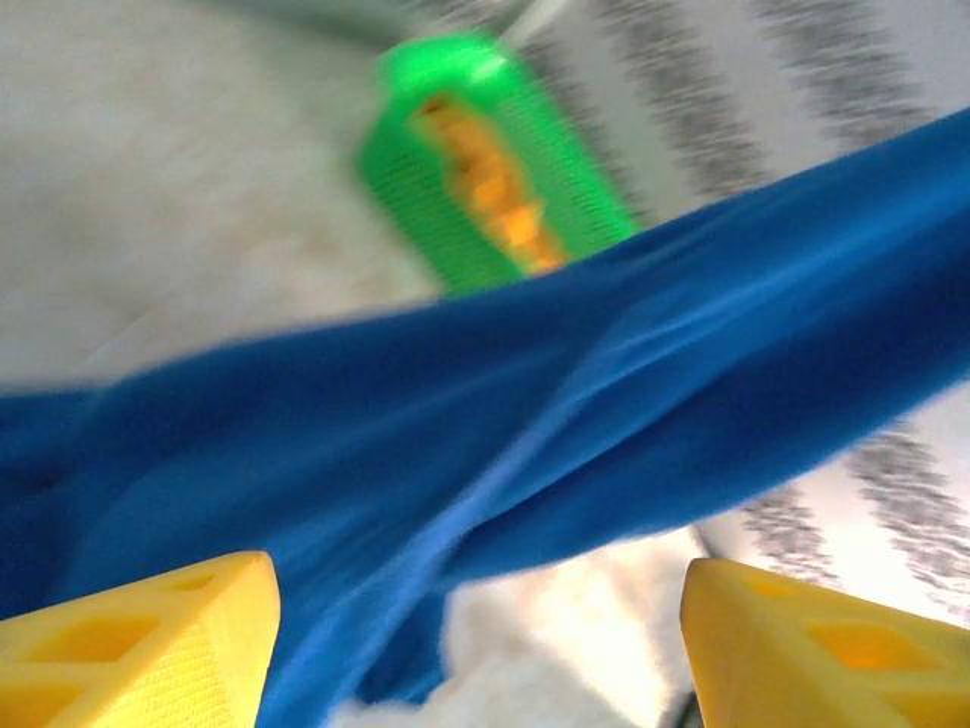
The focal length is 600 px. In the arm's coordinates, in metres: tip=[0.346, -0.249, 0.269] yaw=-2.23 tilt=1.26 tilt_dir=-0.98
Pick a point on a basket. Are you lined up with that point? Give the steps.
Basket: at (470, 167)
Going straight down, the gripper lands: below the picture
Error right in the picture ≈ 0.103 m
Error up in the picture ≈ 0.354 m
Picture right, in the arm's axes = (cos(yaw), sin(yaw)) = (cos(-2.23), sin(-2.23)) = (-0.612, -0.790)
Picture up, in the arm's axes = (-sin(yaw), cos(yaw)) = (0.790, -0.612)
Move = error right · picture right + error up · picture up = 0.103 · (-0.612, -0.790) + 0.354 · (0.790, -0.612) = (0.217, -0.298) m
New position = tip + move = (0.346, -0.249) + (0.217, -0.298) = (0.563, -0.547) m
Distance to move = √(0.217² + (-0.298)²) = 0.369 m
Lined up (within 0.02 m)? 0.369 ≥ 0.02, so no
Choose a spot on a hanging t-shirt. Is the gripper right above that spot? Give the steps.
Hanging t-shirt: at (500, 410)
Going straight down, the gripper lands: below the picture
Error right in the picture ≈ 0.014 m
Error up in the picture ≈ 0.045 m
Picture right, in the arm's axes = (cos(yaw), sin(yaw)) = (cos(-2.23), sin(-2.23)) = (-0.612, -0.790)
Picture up, in the arm's axes = (-sin(yaw), cos(yaw)) = (0.790, -0.612)
Move = error right · picture right + error up · picture up = 0.014 · (-0.612, -0.790) + 0.045 · (0.790, -0.612) = (0.027, -0.039) m
New position = tip + move = (0.346, -0.249) + (0.027, -0.039) = (0.373, -0.288) m
Distance to move = √(0.027² + (-0.039)²) = 0.047 m
Lined up (within 0.02 m)? 0.047 ≥ 0.02, so no
